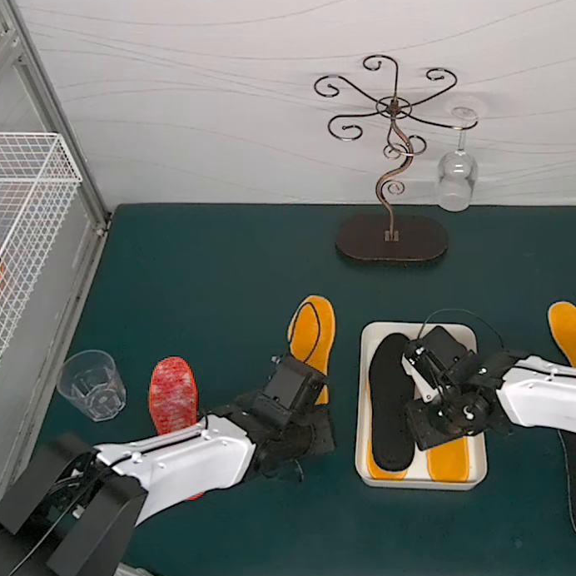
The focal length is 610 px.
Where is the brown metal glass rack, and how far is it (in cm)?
(365, 240), 117.6 cm
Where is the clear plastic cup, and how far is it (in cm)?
(90, 379), 95.7 cm
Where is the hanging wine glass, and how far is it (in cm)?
(458, 174), 99.6 cm
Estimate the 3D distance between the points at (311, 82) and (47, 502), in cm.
70.2
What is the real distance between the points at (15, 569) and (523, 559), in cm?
63.9
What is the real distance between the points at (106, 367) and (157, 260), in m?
0.278
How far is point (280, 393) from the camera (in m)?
0.720
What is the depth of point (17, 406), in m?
0.981
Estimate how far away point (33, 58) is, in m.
0.988
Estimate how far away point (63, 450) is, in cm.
48.4
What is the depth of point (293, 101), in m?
1.101
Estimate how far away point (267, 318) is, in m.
1.073
